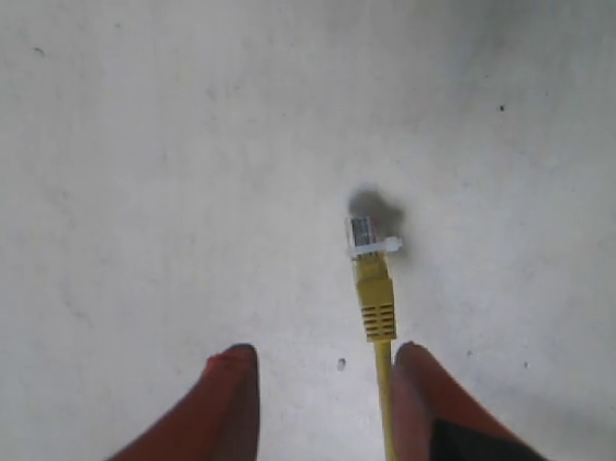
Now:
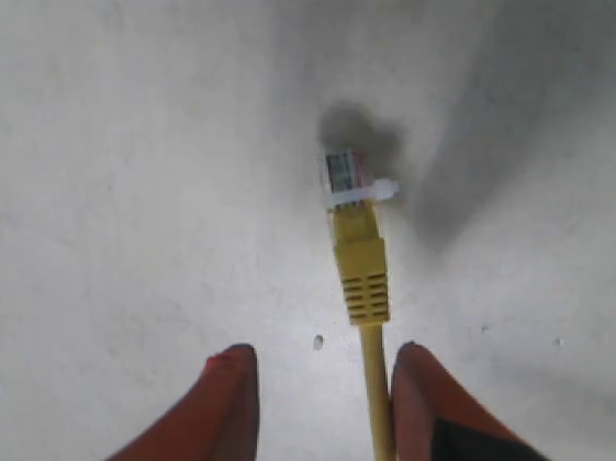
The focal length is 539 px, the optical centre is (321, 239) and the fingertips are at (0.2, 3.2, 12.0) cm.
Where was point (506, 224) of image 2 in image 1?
[484, 272]
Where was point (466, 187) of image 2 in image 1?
[454, 244]
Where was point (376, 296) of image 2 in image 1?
[386, 321]
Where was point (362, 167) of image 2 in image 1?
[377, 228]
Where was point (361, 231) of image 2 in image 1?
[376, 273]
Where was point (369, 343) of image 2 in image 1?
[380, 357]
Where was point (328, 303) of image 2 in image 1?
[350, 333]
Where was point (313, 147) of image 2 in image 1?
[341, 214]
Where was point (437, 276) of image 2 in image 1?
[433, 310]
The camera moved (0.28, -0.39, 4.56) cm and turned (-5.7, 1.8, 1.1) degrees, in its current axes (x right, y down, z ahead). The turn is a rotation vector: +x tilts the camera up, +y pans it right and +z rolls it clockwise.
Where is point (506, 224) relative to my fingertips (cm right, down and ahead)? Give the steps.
Same point in image 1: (484, 272)
Lens distortion: small
With the camera's turn undone = (484, 272) rotated by (5.7, -1.8, -1.1) degrees = (466, 215)
Shift in x = 466 - 506 = -40 px
Pixels from centre = 466 - 321 = 145 px
Depth = (focal length * move right - pixels from centre * move ahead) / shift = (539 * 0.28 - 145 * 4.56) / (-40) = (150.92 - 661.2) / (-40) = -510.28 / (-40) = 12.8 cm
Right of the camera = (x - centre x) * depth / focal length = (506 - 321) * 12.8 / 539 = 4.4 cm
Down from the camera = (y - centre y) * depth / focal length = (224 - 239) * 12.8 / 539 = -0.4 cm
Offset = (right, down, depth) - fingertips = (4.4, -0.4, 12.8) - (0.2, 3.2, 12.0) = (4.2, -3.6, 0.8) cm
Between the fingers? no
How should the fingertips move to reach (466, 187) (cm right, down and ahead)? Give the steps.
Same point in image 1: (454, 244)
Lens distortion: small
With the camera's turn undone = (454, 244) rotated by (5.7, -1.8, -1.1) degrees = (436, 188)
Shift in x = 436 - 466 = -30 px
Pixels from centre = 436 - 321 = 115 px
Depth = (focal length * move right - pixels from centre * move ahead) / shift = (539 * 0.28 - 115 * 4.56) / (-30) = (150.92 - 524.4) / (-30) = -373.48 / (-30) = 12.4 cm
Right of the camera = (x - centre x) * depth / focal length = (466 - 321) * 12.4 / 539 = 3.3 cm
Down from the camera = (y - centre y) * depth / focal length = (187 - 239) * 12.4 / 539 = -1.2 cm
Offset = (right, down, depth) - fingertips = (3.3, -1.2, 12.4) - (0.2, 3.2, 12.0) = (3.1, -4.4, 0.4) cm
Between the fingers? no
